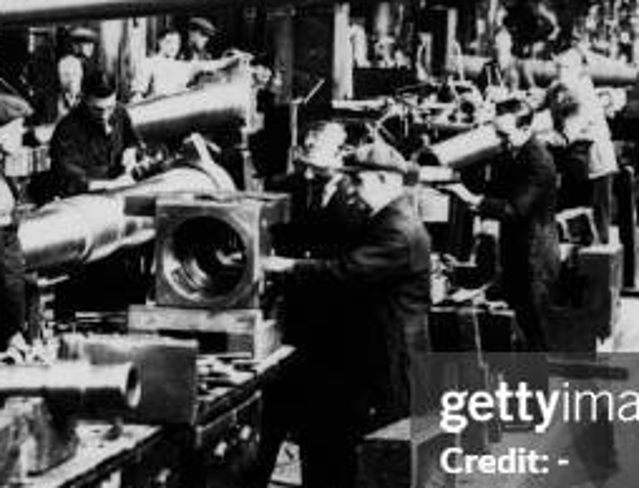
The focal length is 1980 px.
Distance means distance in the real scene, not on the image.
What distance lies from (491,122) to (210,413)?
5.38 m

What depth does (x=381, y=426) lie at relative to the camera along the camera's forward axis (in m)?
7.85

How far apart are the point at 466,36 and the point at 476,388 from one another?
11.8m

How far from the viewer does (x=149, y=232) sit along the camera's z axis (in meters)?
7.69

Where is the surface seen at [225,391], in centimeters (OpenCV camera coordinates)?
(-32, 50, 668)

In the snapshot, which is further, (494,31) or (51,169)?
(494,31)

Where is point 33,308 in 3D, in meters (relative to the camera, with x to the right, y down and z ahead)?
(-1.01, 0.23, 6.97)

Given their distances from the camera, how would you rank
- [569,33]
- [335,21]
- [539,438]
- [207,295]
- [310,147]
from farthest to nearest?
[569,33]
[335,21]
[539,438]
[310,147]
[207,295]

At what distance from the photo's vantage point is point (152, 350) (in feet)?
20.0

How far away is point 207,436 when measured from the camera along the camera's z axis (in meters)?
6.49

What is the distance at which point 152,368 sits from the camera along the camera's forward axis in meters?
6.07

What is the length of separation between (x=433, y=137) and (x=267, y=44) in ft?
15.4

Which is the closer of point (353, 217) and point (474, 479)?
point (353, 217)

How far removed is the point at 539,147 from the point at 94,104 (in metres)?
2.38

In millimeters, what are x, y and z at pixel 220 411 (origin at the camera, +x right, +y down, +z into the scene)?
(-333, 560, 6623)

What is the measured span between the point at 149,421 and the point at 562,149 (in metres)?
6.82

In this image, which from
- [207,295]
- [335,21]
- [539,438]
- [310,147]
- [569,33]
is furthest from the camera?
[569,33]

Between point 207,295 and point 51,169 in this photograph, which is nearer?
point 207,295

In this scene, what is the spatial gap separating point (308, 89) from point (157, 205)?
235 inches

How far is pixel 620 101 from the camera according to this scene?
16871 mm

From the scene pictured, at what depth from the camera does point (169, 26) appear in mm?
18224

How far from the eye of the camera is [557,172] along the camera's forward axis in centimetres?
1172

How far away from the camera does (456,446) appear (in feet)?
24.8
